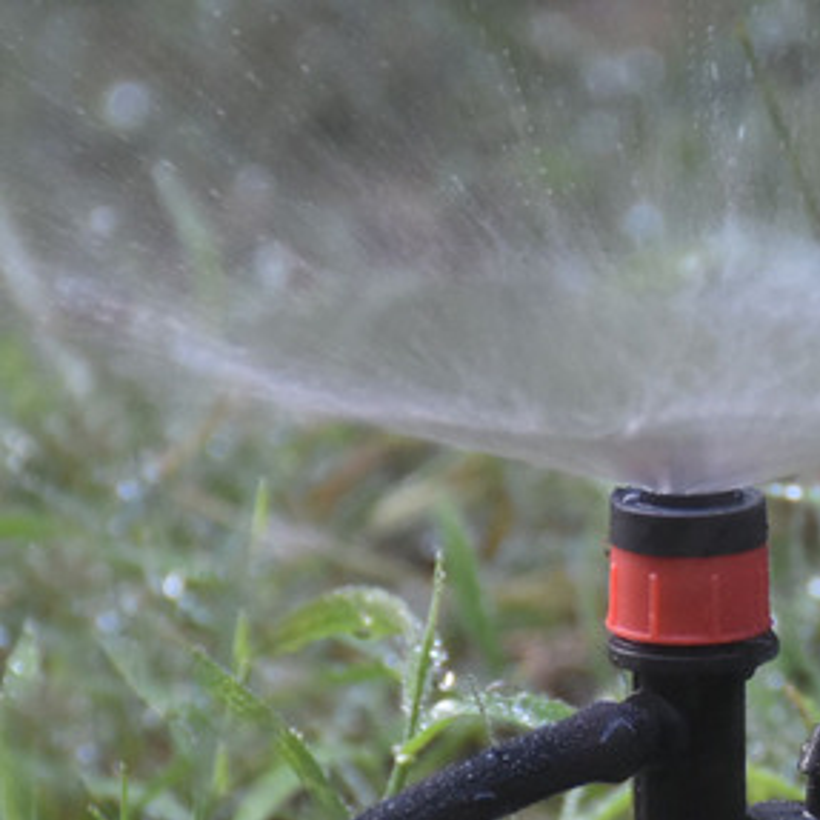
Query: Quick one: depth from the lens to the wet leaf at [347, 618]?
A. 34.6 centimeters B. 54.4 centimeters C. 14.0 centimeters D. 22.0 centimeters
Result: A
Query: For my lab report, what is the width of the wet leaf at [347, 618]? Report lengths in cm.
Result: 0.6 centimeters.
